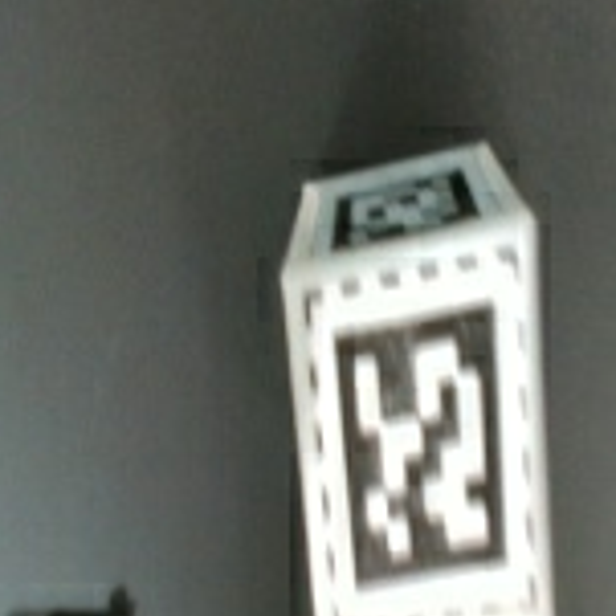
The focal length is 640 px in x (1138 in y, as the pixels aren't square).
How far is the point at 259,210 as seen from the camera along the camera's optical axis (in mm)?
110

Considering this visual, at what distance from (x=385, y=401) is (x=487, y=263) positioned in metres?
0.016

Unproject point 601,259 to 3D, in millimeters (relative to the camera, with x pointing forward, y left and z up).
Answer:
(106, -50, 5)

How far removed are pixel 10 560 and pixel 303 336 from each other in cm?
7.3

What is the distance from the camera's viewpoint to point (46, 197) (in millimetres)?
113

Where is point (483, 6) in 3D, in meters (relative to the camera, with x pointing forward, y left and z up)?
(0.102, -0.028, 0.027)

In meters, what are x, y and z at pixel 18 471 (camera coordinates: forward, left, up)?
(0.121, 0.052, -0.017)

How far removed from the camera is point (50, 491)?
121 millimetres

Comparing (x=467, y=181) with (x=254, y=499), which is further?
(x=254, y=499)

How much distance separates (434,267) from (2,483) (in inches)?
3.37

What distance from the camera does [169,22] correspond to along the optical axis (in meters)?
0.107

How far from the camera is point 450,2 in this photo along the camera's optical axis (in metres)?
0.102

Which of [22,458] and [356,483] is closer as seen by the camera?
[356,483]

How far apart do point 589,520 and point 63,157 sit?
9.8cm

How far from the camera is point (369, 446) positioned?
8.2 centimetres

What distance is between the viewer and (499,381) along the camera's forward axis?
7.9 cm

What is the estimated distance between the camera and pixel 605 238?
4.14 inches

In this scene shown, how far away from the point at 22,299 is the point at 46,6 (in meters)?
0.029

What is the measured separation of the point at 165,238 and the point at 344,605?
0.161 feet

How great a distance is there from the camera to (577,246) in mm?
106

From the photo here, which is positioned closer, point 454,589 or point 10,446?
point 454,589
